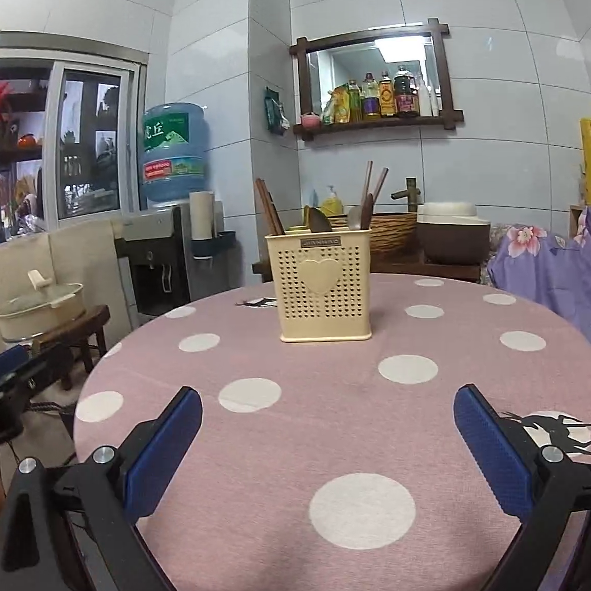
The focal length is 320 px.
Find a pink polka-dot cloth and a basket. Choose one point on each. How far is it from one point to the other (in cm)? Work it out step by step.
Pink polka-dot cloth: pixel (328, 491), depth: about 19.5 cm
Basket: pixel (319, 271), depth: about 42.1 cm
Gap across the image: about 17.4 cm
Depth gap = 42.1 - 19.5 = 22.6 cm
Distance = sqrt(gap across the image^2 + depth gap^2) = sqrt(17.4^2 + 22.6^2) = 28.5 cm
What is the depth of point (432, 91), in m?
1.085
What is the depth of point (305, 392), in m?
0.327
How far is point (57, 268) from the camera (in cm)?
79.9
